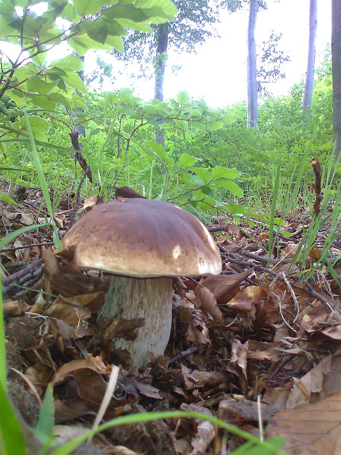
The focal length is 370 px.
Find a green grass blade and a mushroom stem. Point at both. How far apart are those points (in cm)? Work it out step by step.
Green grass blade: at (42, 180), depth: about 27.8 cm
Mushroom stem: at (141, 306), depth: about 30.4 cm
Gap in the image plane: about 12.3 cm
Depth gap = 30.4 - 27.8 = 2.6 cm
Distance = sqrt(gap in the image plane^2 + depth gap^2) = sqrt(12.3^2 + 2.6^2) = 12.6 cm
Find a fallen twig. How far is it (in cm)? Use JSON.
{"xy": [77, 199], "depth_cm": 37.4}
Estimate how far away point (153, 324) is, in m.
0.307
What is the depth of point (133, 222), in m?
0.259
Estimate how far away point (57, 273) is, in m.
0.282
